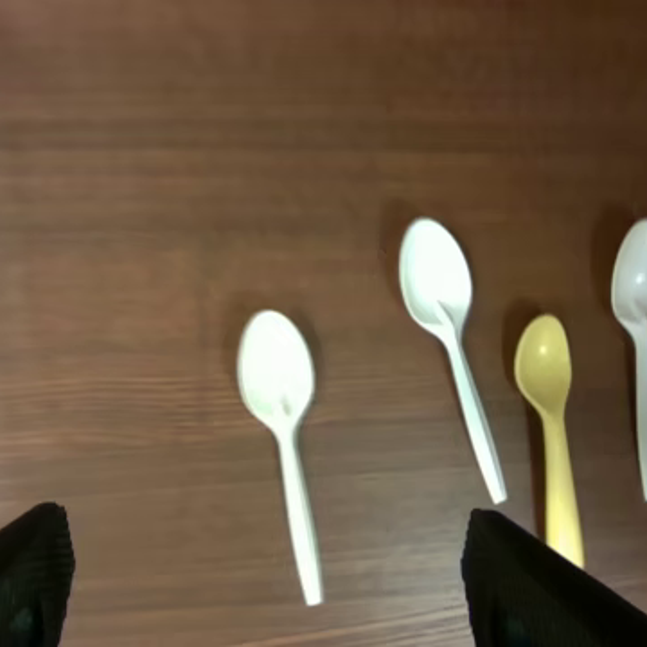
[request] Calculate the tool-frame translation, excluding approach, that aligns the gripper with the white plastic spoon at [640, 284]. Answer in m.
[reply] 0.206 metres right / 0.043 metres down
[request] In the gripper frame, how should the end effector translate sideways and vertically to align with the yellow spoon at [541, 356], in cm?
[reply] 14.9 centimetres right / 7.7 centimetres down
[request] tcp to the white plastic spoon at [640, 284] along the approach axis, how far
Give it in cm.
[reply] roughly 23.0 centimetres
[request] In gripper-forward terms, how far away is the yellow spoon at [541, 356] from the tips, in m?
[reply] roughly 0.209 metres
